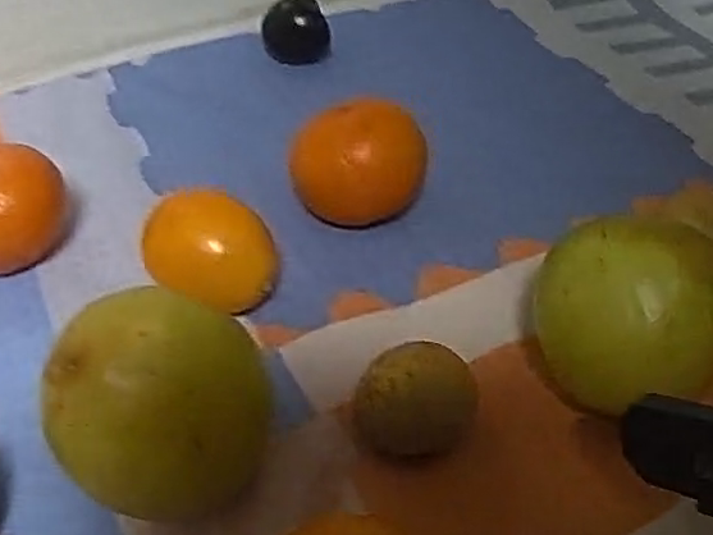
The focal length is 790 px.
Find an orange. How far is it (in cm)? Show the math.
Location: (361, 156)
Edge pixels: (293, 185), (425, 141)
Size in pixels = sqrt((425 - 293)**2 + (185 - 141)**2) = 139 px
True size ~ 4.0 cm
Distance = focal length * true size / size in pixels = 790 * 4.0 / 139 = 22.7 cm
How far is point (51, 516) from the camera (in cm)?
16.9
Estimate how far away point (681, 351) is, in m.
0.159
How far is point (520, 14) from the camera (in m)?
0.343
